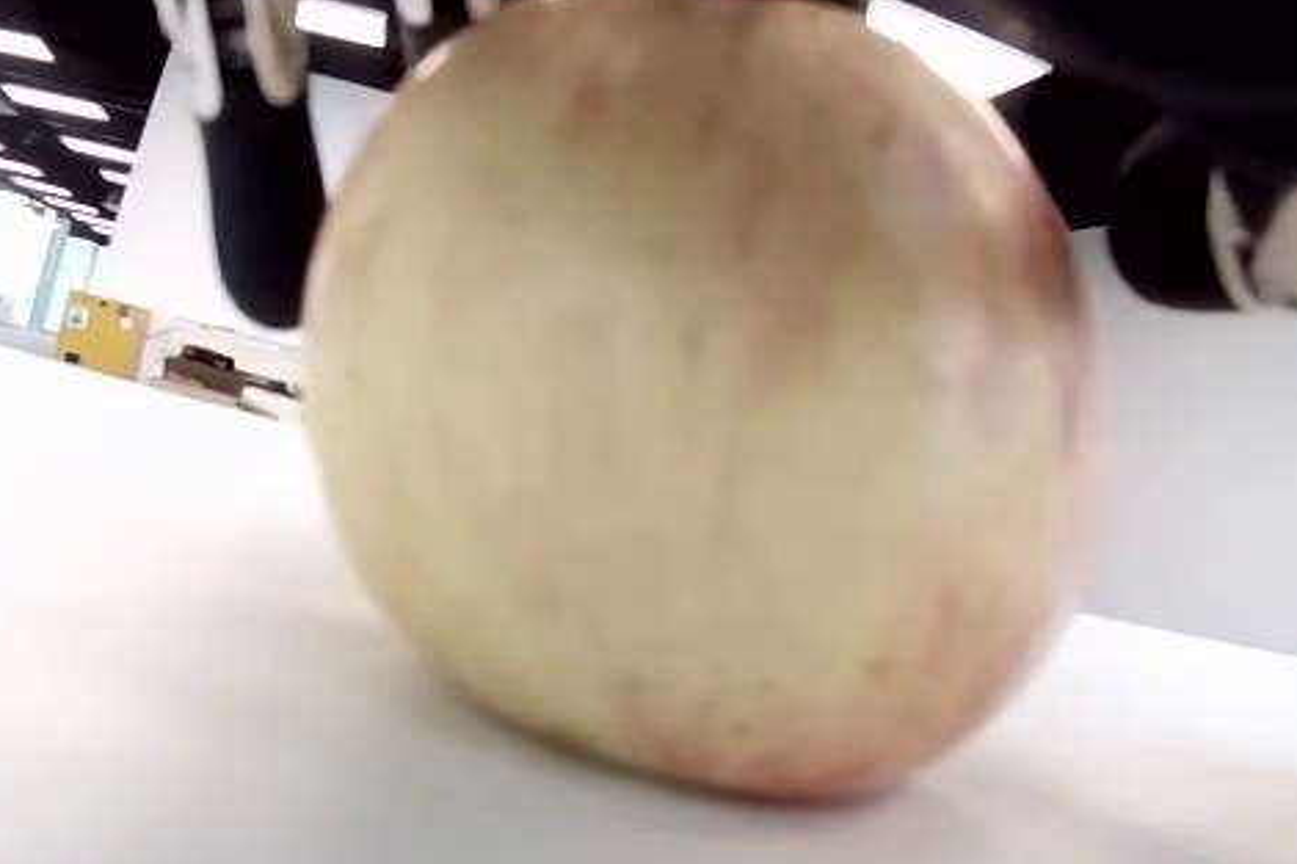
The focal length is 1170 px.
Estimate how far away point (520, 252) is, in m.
0.074
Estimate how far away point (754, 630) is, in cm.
7.3
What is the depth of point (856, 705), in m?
0.075
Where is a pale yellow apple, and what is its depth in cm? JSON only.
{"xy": [707, 443], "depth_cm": 7.1}
